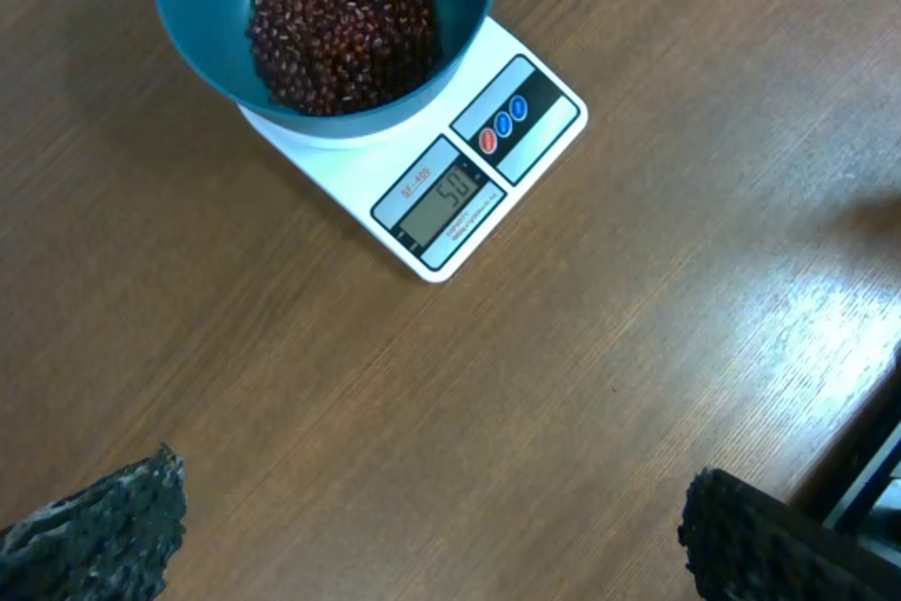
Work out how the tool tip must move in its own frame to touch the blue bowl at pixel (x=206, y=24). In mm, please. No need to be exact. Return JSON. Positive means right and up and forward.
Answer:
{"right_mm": -127, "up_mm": 79, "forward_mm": 253}
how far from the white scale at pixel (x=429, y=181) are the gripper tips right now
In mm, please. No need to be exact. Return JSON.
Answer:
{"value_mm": 261}
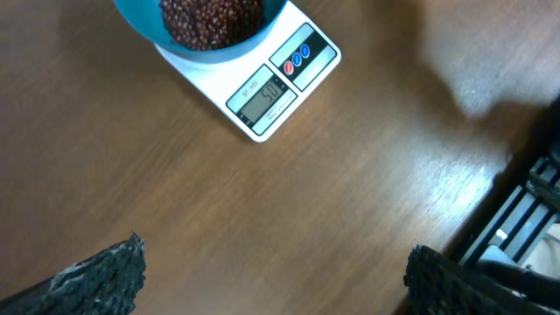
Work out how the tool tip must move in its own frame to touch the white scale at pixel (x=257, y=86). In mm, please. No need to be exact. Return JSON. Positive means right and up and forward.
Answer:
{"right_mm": -26, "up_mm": 2, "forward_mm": 261}
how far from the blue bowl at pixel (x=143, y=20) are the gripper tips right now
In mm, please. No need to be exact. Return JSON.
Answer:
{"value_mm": 280}
